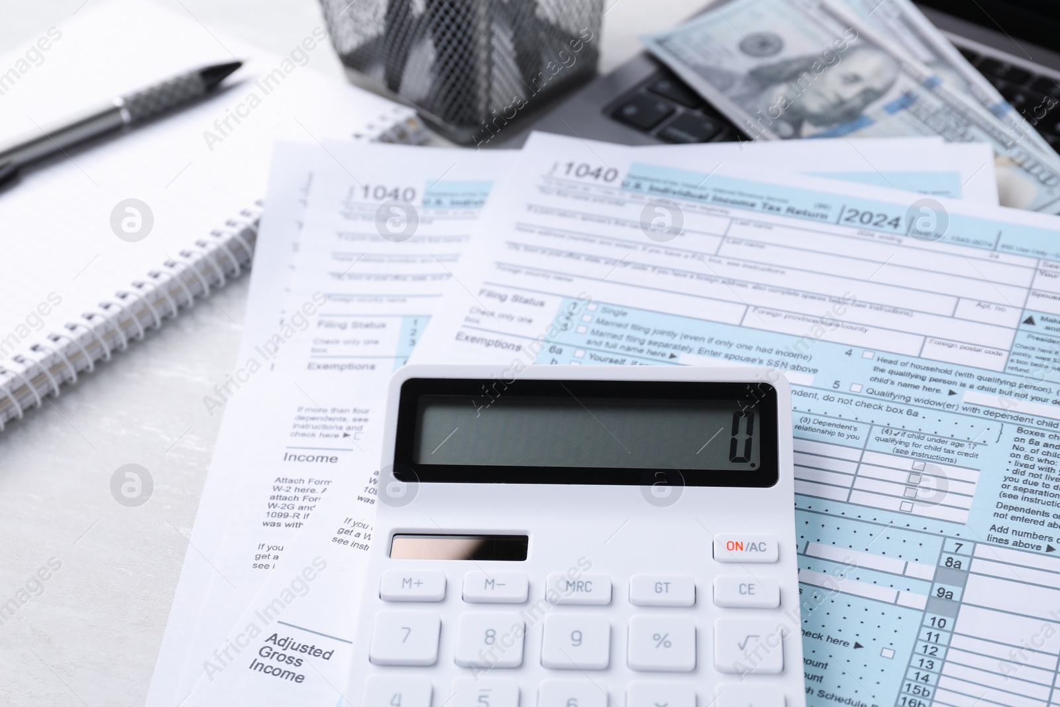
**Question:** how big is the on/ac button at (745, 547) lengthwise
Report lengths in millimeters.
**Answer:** 16

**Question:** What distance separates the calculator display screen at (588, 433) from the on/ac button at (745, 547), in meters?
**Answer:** 0.049

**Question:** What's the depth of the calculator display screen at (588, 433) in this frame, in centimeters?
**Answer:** 32.4

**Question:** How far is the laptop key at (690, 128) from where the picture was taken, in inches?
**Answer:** 16.9

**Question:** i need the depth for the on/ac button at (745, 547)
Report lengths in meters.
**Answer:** 0.309

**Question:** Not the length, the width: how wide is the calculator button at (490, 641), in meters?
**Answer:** 0.015

